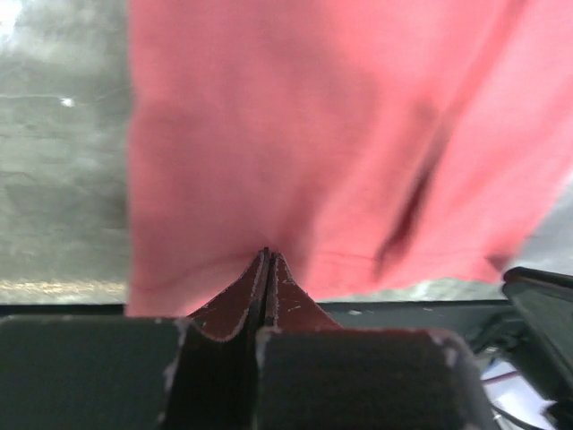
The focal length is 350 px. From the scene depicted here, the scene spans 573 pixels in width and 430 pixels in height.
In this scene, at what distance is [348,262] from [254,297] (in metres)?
0.094

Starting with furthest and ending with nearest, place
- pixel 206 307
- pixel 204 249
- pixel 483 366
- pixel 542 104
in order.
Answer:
pixel 483 366 > pixel 542 104 > pixel 204 249 > pixel 206 307

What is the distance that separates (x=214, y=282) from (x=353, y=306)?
4.31 inches

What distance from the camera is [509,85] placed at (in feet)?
0.501

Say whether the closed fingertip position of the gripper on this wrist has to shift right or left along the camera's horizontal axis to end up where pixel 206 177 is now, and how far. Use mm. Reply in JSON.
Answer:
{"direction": "left", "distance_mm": 21}

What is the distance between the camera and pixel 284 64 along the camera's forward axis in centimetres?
10.8

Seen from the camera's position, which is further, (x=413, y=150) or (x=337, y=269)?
(x=337, y=269)

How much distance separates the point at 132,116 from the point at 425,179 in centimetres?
12.6

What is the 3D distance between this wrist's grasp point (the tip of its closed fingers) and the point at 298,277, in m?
0.022

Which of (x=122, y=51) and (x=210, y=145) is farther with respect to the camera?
(x=210, y=145)

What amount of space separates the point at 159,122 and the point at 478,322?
1.143 ft

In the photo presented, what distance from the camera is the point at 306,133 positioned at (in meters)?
0.124

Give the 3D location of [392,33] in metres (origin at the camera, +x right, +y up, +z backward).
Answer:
(0.036, 0.061, -0.116)

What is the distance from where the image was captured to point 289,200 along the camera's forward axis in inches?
5.45

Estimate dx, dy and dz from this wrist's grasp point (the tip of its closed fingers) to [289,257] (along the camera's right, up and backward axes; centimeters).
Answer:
(0.8, 0.0, -0.6)

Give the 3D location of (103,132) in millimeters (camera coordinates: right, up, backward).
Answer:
(-54, 25, -102)

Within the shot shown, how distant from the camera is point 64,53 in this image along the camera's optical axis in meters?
0.087

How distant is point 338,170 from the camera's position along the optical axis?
0.137 meters

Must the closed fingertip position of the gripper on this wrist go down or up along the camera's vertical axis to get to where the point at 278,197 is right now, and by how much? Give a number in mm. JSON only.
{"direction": "up", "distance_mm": 25}

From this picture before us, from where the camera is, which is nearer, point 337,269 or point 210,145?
point 210,145

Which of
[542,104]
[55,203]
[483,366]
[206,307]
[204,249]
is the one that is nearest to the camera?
[206,307]

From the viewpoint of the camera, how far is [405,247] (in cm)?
18.2

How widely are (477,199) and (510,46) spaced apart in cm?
7.4

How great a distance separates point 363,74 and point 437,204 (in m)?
0.082

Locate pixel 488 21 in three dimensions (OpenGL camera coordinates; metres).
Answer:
(0.075, 0.073, -0.128)

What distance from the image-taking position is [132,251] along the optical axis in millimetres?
132

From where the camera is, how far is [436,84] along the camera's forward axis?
13.5cm
